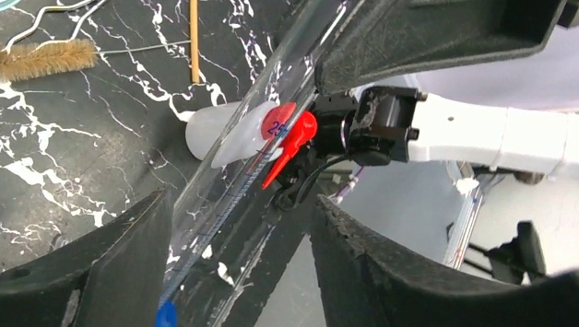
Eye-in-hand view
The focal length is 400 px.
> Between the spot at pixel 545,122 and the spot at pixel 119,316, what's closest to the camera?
spot at pixel 119,316
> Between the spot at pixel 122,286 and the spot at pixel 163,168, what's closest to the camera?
spot at pixel 122,286
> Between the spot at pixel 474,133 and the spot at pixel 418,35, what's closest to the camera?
spot at pixel 418,35
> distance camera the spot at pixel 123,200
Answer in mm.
363
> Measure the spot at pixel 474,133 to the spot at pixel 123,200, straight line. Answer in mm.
354
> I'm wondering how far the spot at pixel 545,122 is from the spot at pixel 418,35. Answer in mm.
345
